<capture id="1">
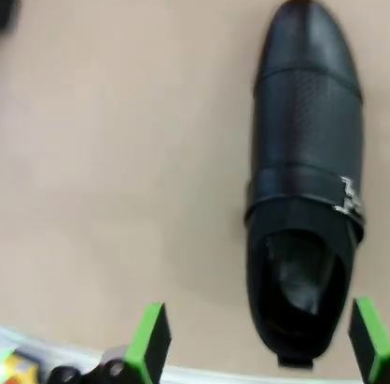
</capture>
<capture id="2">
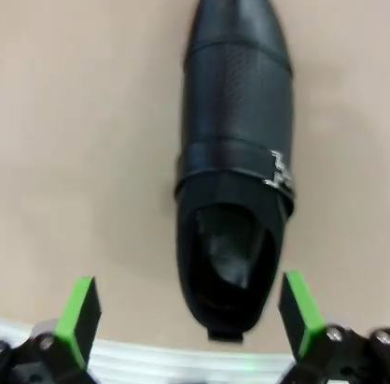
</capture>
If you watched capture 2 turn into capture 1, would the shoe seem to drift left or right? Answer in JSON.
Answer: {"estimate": "right"}
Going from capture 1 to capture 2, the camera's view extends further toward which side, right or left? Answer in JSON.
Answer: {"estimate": "right"}
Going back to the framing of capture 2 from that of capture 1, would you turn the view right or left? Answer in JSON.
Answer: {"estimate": "right"}
